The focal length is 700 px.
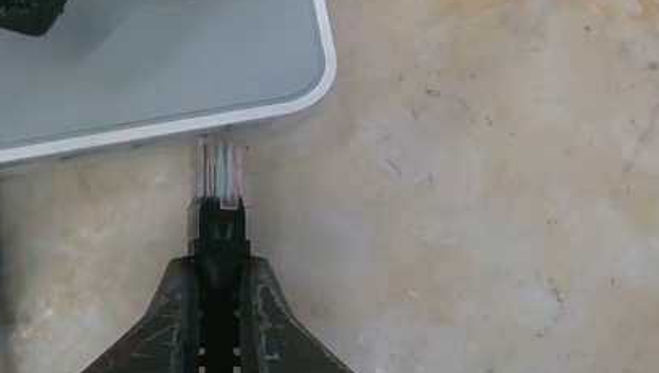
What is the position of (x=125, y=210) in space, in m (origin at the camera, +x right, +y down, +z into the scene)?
(-0.045, 0.005, 0.149)

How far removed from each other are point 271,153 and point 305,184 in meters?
0.010

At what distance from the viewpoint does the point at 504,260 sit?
0.545ft

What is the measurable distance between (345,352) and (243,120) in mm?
57

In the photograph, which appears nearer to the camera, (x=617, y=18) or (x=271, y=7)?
(x=271, y=7)

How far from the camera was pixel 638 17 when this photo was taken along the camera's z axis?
17.9 centimetres

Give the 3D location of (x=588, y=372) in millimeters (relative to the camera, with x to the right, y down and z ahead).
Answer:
(58, 42, 168)

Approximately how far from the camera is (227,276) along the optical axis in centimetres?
13.0

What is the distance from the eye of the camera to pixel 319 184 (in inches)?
6.24

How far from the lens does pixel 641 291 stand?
0.173m

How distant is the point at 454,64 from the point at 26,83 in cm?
9.6

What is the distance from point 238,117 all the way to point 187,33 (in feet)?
0.063

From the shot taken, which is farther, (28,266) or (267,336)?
(28,266)

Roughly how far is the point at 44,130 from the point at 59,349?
4.8 cm

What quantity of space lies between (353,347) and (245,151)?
5.0 centimetres

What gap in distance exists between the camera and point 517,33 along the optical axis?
0.172m

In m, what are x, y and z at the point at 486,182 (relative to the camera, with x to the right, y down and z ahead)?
(0.036, -0.001, 0.167)

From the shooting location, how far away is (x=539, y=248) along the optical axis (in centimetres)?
16.8

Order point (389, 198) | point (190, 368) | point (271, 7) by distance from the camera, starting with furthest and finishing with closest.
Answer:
point (389, 198) > point (271, 7) > point (190, 368)

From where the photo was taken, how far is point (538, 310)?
0.167m

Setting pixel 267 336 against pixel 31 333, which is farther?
pixel 31 333

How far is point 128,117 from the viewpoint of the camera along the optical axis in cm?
12.9

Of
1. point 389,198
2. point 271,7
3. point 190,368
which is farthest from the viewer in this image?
point 389,198
